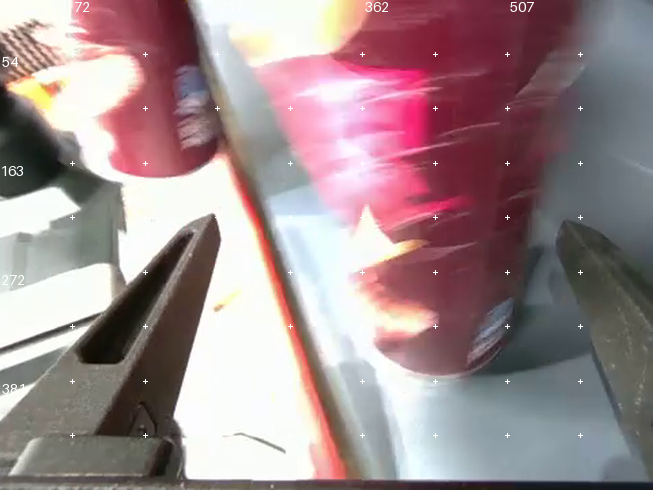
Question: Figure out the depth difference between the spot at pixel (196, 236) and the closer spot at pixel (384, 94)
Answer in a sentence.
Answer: Relative to the camera, the spot at pixel (196, 236) is deeper than the spot at pixel (384, 94) by 3.3 centimeters.

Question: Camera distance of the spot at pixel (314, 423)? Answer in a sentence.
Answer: The camera is separated from the spot at pixel (314, 423) by 18.5 centimeters.

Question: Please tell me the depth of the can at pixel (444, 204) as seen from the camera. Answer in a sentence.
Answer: In this image, the depth of the can at pixel (444, 204) is roughly 9.6 centimeters.

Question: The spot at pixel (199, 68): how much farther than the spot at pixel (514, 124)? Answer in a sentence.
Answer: Compared with the spot at pixel (514, 124), the spot at pixel (199, 68) is farther from the lens by 12.2 centimeters.

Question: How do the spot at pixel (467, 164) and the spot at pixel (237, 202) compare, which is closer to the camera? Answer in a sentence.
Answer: Comparing how far the spot at pixel (467, 164) and the spot at pixel (237, 202) are from the camera, the nearer is the spot at pixel (467, 164).

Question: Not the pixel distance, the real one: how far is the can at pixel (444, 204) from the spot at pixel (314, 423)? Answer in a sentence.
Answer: distance from the can at pixel (444, 204) to the spot at pixel (314, 423) is roughly 12.5 centimeters

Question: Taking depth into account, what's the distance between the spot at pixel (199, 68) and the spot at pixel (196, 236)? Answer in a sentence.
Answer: The vector from the spot at pixel (199, 68) to the spot at pixel (196, 236) has a length of 12.3 centimeters.

